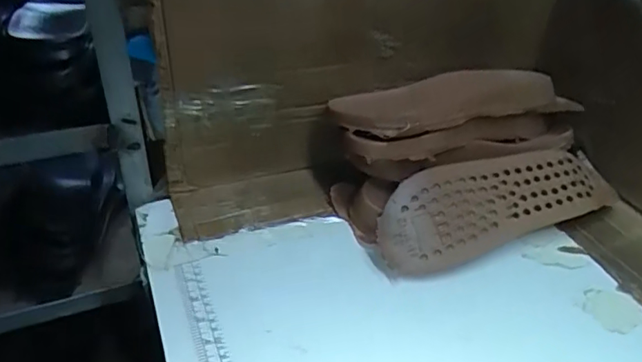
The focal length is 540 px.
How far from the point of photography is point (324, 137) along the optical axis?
62.5 centimetres

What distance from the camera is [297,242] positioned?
562 mm

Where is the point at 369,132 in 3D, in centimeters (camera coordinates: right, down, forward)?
(5.3, -5.3, 58.3)

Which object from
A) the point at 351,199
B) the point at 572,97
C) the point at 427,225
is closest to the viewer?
the point at 427,225

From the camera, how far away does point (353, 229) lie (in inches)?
22.58

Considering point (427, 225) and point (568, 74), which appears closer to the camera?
point (427, 225)

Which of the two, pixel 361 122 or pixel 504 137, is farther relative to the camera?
pixel 504 137

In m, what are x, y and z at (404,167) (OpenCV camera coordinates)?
(0.090, -0.015, 0.583)

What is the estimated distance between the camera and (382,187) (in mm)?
604

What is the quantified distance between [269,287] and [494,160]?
292mm

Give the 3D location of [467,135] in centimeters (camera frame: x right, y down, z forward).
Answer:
(16.5, -5.1, 61.0)

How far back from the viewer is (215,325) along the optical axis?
483 millimetres

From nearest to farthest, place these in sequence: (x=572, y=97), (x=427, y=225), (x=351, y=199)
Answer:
(x=427, y=225)
(x=351, y=199)
(x=572, y=97)

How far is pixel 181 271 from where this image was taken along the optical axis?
53.0 cm

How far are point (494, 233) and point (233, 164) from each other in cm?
30.3

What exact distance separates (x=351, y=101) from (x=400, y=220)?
0.17m

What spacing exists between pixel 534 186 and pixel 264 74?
329 millimetres

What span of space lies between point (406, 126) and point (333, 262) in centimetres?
16.3

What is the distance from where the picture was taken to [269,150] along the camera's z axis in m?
0.65

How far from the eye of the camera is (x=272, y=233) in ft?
1.90

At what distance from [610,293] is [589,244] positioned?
2.62 inches

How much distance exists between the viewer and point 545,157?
2.071 ft
